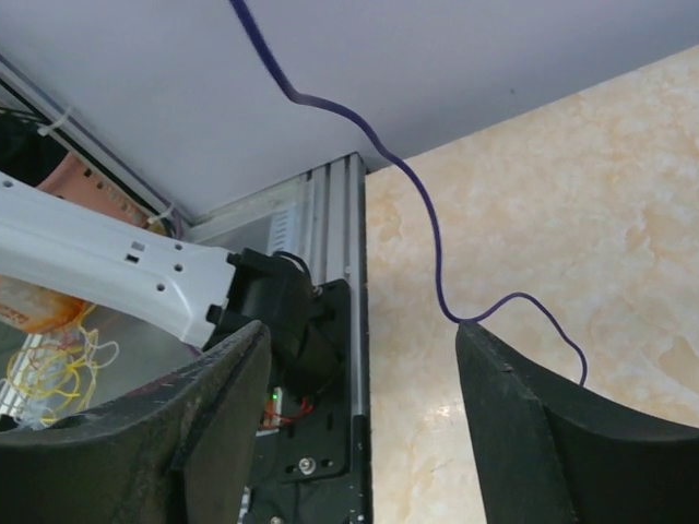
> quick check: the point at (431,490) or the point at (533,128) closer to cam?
point at (431,490)
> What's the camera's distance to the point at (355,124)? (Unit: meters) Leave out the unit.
0.609
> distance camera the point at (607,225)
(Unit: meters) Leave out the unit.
0.399
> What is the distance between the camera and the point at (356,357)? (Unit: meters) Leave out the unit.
0.447
